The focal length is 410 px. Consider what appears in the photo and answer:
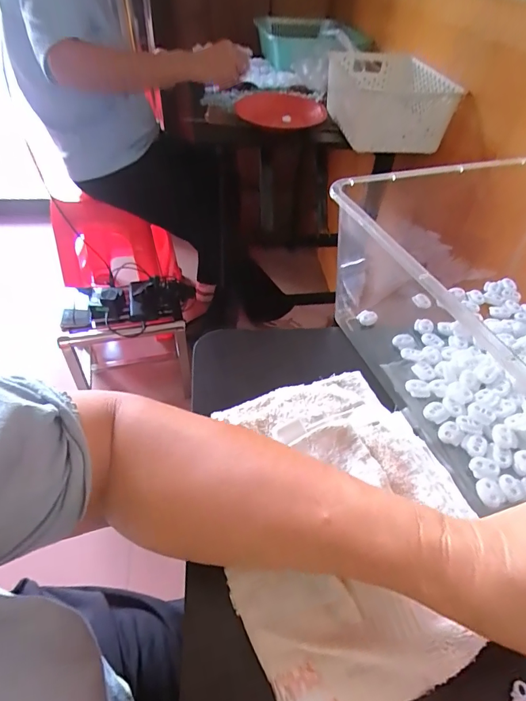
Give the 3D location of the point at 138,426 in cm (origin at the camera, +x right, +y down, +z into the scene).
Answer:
(-8.2, 5.0, 27.0)

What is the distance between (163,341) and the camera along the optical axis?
146.2 centimetres

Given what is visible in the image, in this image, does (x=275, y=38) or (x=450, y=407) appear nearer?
(x=450, y=407)

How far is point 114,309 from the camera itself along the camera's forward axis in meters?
1.088

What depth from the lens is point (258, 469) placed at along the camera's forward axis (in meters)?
0.246

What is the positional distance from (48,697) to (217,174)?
1053 mm

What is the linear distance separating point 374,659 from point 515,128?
77.3cm

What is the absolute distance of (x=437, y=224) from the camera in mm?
920

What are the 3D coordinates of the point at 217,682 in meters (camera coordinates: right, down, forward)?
(-0.033, 0.245, 0.303)

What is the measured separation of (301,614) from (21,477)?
0.560 ft

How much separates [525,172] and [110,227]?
42.65 inches

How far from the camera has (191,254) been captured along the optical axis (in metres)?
1.726

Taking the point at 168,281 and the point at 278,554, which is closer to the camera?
the point at 278,554

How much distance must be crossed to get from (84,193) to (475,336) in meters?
1.092

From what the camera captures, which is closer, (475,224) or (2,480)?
(2,480)

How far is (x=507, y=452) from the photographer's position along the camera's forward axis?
0.333 meters

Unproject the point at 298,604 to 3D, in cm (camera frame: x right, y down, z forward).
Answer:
(2.1, 14.9, 24.1)

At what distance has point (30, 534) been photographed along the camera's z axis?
223 millimetres

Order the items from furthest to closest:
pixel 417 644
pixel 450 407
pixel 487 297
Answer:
pixel 487 297, pixel 450 407, pixel 417 644

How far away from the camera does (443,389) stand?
38.3cm

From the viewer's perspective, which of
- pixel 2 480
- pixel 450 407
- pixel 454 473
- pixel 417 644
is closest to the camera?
pixel 2 480

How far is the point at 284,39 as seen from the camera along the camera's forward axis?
127.3 cm

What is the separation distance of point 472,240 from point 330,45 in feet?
1.924
